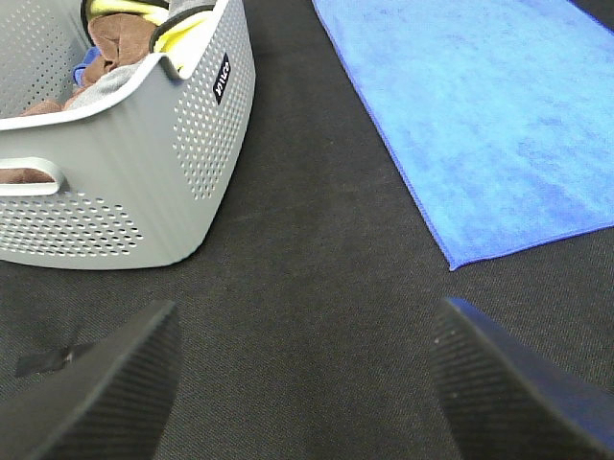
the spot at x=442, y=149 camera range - 50.7cm
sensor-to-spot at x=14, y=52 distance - 52.8cm
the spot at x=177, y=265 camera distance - 44.9cm
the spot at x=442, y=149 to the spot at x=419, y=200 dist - 7.9cm
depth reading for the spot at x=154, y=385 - 10.2cm
